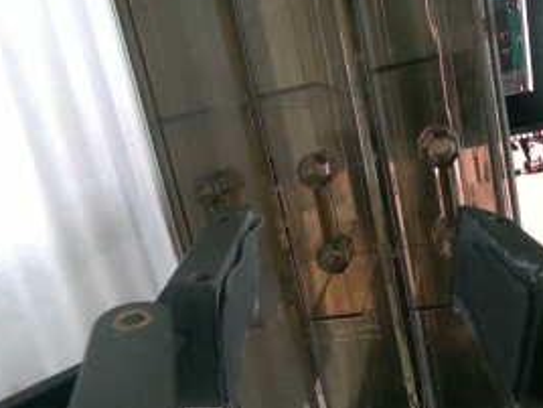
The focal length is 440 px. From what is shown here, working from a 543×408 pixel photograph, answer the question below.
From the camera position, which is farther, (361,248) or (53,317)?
(361,248)

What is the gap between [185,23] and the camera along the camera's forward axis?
0.428ft

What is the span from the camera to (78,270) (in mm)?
107

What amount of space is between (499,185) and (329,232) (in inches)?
1.96

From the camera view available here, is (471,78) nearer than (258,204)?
Yes

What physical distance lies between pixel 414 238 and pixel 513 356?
0.055 metres

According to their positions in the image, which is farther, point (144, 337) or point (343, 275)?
point (343, 275)

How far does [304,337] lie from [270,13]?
3.80 inches

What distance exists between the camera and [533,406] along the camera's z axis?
68mm

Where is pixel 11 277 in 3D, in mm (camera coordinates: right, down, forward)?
(-51, 14, 92)

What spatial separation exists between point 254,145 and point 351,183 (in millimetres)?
31

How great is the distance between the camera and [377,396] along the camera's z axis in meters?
0.129

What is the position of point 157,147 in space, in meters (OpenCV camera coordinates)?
(-0.035, -0.018, 0.142)

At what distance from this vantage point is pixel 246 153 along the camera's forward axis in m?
0.133

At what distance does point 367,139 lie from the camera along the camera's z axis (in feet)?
0.400

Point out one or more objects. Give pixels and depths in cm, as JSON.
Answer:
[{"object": "drawer handle", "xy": [329, 212], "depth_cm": 12.9}, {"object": "drawer box", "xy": [335, 90], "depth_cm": 12.2}]

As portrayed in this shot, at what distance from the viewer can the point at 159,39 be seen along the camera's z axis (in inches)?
5.27

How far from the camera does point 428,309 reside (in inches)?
4.72
